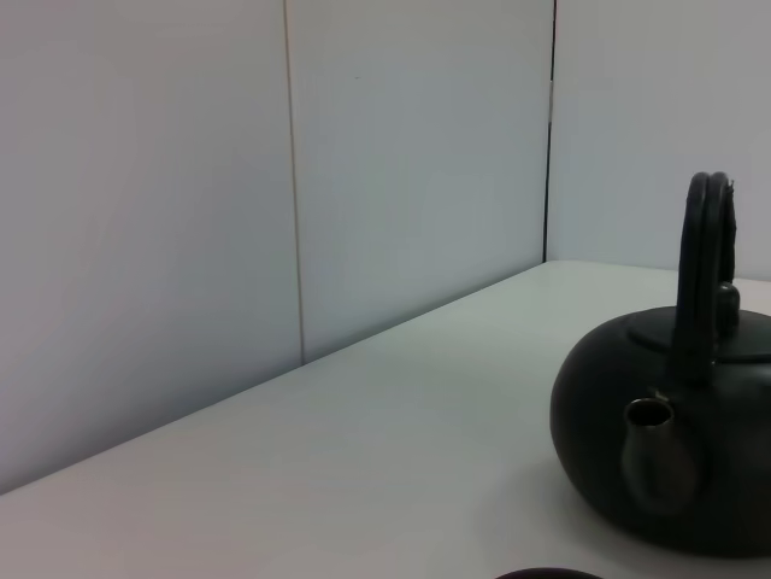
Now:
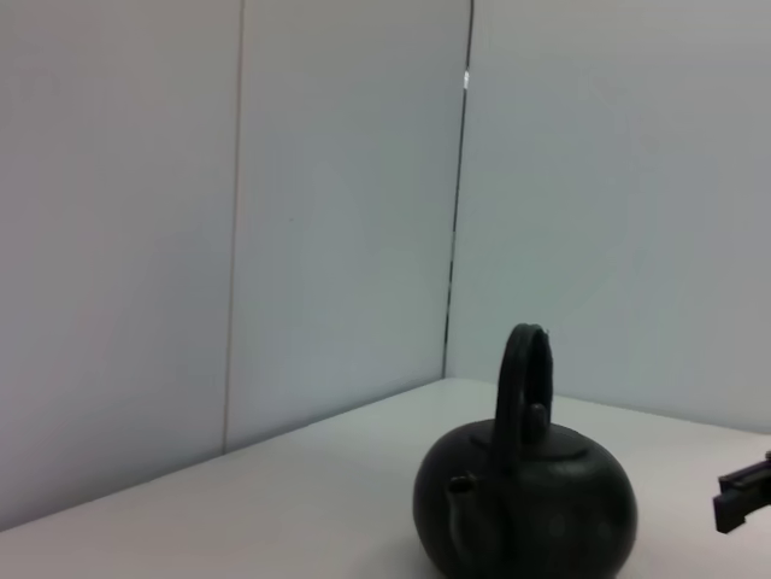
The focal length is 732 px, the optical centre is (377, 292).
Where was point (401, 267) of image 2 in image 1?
[492, 133]
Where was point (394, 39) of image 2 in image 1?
out of view
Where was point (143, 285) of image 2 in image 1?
[185, 170]
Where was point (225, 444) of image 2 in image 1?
[304, 353]
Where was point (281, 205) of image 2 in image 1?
[344, 61]
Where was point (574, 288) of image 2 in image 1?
[705, 141]
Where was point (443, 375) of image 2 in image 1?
[545, 258]
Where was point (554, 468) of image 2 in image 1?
[761, 373]
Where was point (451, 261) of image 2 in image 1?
[548, 122]
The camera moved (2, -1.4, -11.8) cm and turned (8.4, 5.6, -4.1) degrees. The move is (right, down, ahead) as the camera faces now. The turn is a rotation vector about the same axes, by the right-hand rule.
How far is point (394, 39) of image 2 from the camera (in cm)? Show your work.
Match in image 1: out of view, so can't triangulate
Depth: about 81.2 cm
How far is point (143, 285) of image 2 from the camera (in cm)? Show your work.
Match in image 1: (185, 170)
Lens distortion: small
With the camera's turn undone = (185, 170) rotated by (-8.4, -5.6, 4.1) degrees = (115, 260)
Parallax in x = 115 - 143 = -28 px
Pixels from centre = 115 - 377 = -262 px
Depth = (focal length * move right - pixels from centre * move ahead) / parallax = (732 * 2 - (-262) * (-11.8)) / (-28) = (1464 - 3091.6) / (-28) = -1627.6 / (-28) = 58.1 cm
